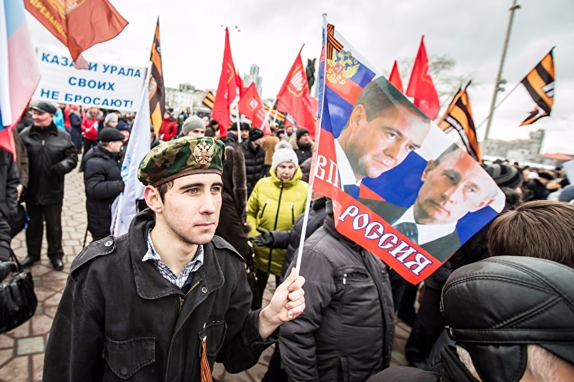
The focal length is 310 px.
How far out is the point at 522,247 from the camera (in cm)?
142

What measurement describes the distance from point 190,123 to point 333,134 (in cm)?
366

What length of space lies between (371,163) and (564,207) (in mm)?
919

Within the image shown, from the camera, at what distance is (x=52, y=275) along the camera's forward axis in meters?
4.14

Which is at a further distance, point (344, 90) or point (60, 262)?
point (60, 262)

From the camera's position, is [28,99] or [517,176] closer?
[28,99]

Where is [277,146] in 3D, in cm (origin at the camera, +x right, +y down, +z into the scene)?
(-18, -79, 548)

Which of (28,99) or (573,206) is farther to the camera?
(28,99)

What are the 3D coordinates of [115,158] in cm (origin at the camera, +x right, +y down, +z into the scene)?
(-230, -43, 417)

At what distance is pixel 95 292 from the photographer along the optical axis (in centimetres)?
126

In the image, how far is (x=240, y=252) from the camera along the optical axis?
3.17 metres

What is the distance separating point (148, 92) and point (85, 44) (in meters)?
0.74

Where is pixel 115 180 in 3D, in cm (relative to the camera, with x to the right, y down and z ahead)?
(-222, -14, 402)

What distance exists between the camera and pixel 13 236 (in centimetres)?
359

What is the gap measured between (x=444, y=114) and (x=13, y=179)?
537 centimetres

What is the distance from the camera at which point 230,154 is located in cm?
315

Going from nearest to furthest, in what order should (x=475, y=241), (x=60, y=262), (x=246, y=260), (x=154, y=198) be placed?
(x=154, y=198)
(x=475, y=241)
(x=246, y=260)
(x=60, y=262)

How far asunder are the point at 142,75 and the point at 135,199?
206 cm

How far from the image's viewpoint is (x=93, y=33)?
10.0ft

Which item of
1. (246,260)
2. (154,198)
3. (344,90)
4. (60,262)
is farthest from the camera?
(60,262)

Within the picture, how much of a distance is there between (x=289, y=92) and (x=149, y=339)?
20.4ft

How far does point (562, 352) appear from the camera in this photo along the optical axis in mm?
673

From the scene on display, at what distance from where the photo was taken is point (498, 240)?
1.53 m
